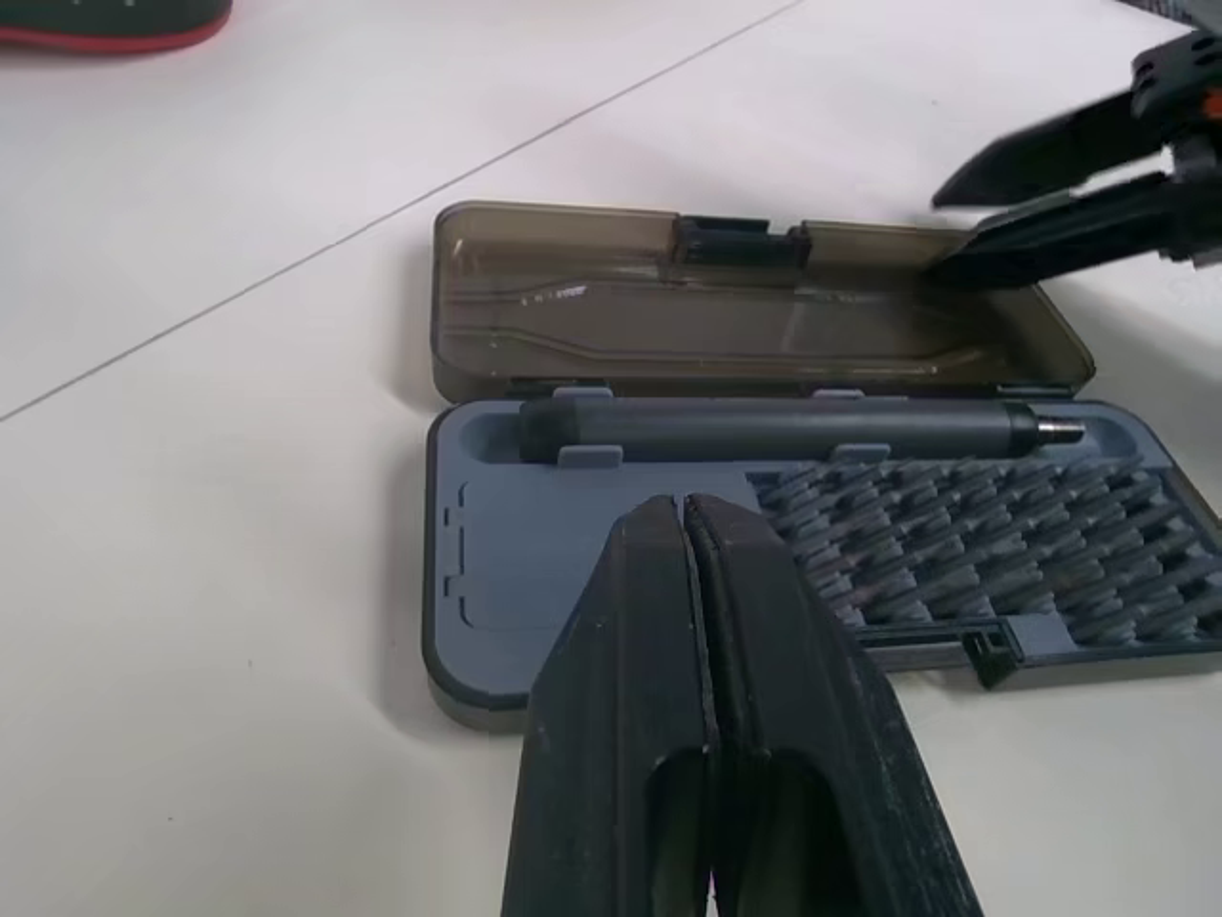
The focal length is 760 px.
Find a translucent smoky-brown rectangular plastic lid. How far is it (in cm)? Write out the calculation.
Pixel: (625, 300)
Opposite edges: (433, 302), (1044, 296)
Size in pixels = sqrt((1044 - 433)^2 + (302 - 296)^2) = 611 px
Physical size ≈ 20.3 cm
Distance from the camera = focal length * physical size / size in pixels = 760 * 20.3 / 611 = 25.3 cm
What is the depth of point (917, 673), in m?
0.17
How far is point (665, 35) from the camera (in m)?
0.38
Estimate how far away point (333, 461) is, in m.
0.19
